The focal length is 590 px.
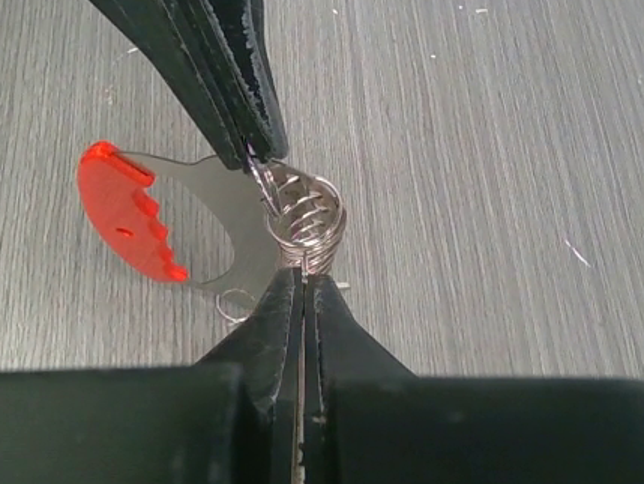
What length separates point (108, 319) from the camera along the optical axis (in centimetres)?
27.3

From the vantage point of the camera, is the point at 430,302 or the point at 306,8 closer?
the point at 430,302

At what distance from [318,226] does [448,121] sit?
0.237m

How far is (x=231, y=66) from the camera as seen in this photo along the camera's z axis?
11.7 centimetres

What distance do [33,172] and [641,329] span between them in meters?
0.369

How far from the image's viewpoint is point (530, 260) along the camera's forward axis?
1.200 ft

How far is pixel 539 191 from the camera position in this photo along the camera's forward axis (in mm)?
385

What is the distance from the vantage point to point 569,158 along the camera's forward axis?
404 millimetres

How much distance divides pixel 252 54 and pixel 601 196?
0.353 metres

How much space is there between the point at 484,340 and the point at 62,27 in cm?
28.9

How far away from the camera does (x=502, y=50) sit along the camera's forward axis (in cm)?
41.6

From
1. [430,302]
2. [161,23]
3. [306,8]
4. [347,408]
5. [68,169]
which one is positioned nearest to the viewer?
[347,408]

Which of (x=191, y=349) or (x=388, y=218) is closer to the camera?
(x=191, y=349)

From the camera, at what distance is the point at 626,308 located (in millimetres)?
379

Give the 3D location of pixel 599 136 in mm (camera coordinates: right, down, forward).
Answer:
(201, -77, 422)

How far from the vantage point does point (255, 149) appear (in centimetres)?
14.0

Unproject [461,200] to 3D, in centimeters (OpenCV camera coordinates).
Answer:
(8.6, -2.6, 36.2)

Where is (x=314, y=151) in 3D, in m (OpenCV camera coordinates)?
(-0.004, -0.053, 0.338)

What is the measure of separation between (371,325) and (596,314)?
15.5 centimetres

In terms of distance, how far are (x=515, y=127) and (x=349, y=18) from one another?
0.134 meters

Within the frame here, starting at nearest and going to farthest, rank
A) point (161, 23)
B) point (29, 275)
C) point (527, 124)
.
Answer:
1. point (161, 23)
2. point (29, 275)
3. point (527, 124)

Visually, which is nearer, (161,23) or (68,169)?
(161,23)

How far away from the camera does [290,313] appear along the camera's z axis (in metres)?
0.113
